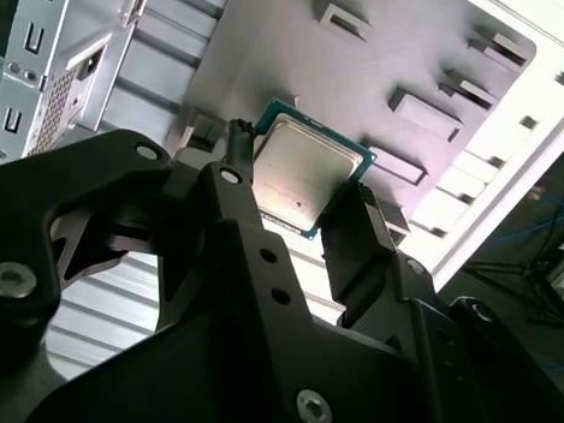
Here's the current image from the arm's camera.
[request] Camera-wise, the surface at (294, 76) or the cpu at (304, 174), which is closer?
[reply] The cpu at (304, 174)
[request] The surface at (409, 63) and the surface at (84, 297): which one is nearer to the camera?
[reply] The surface at (409, 63)
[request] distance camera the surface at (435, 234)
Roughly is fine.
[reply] ~447 millimetres
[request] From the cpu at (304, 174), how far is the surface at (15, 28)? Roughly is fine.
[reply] ~127 millimetres
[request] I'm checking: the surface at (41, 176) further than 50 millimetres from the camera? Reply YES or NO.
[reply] YES
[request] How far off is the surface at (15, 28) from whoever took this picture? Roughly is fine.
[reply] ~176 millimetres
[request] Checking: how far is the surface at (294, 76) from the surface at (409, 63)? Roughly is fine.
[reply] ~86 millimetres
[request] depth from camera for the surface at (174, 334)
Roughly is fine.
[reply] ~73 millimetres
